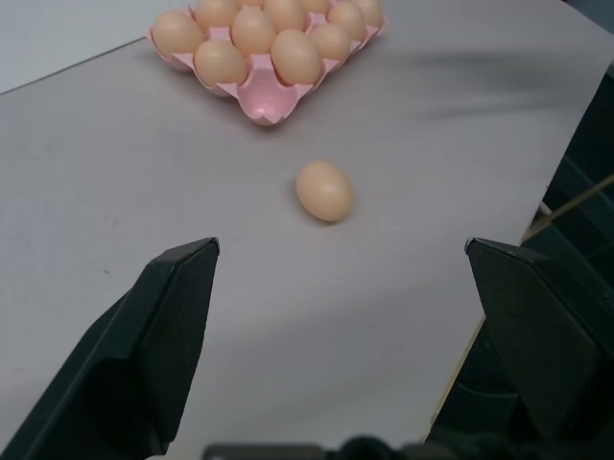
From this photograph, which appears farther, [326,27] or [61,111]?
[326,27]

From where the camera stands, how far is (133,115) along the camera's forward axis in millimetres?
296

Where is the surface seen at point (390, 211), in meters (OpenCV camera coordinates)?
(0.068, -0.017, 0.308)

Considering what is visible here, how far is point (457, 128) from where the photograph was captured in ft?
1.261

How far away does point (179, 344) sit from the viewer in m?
0.075

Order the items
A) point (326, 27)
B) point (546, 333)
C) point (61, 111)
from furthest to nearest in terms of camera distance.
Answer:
point (326, 27) → point (61, 111) → point (546, 333)

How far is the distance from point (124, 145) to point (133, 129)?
0.054 ft

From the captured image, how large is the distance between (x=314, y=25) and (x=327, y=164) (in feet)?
0.553

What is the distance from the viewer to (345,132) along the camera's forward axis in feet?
1.126

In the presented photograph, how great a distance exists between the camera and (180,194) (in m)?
0.270

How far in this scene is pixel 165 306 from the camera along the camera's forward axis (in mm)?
68

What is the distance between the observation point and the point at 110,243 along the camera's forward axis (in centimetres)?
24.2

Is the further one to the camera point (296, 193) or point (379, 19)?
point (379, 19)

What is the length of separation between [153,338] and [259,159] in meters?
0.252

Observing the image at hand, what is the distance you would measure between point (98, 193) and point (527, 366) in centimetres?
26.7

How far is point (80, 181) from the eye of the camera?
0.258 metres

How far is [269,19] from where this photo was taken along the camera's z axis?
12.73 inches

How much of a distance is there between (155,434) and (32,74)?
336 millimetres

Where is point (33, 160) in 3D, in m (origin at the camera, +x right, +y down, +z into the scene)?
(-0.191, -0.050, 0.258)

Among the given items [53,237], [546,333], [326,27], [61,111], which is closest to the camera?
[546,333]

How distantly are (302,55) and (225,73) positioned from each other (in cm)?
6.4

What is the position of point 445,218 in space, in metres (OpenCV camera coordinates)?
(0.117, -0.012, 0.319)

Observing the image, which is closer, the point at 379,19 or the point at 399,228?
the point at 399,228
